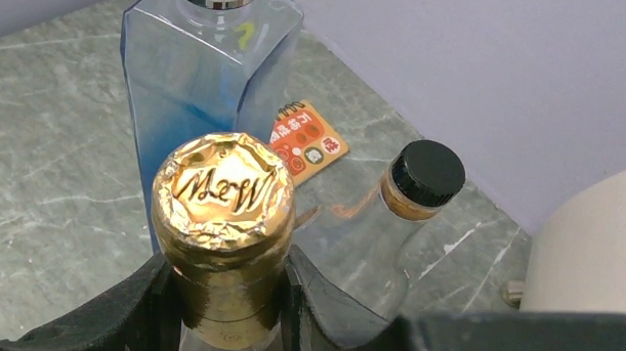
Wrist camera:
Input: Horizontal alignment with the blue bottle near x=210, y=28 requires moving which way, left or right?
A) left
B) right
Output: A) left
Input: how far is the blue bottle in front of gripper along the direction its pointing
A) 0.077 m
B) 0.049 m
Output: A) 0.077 m
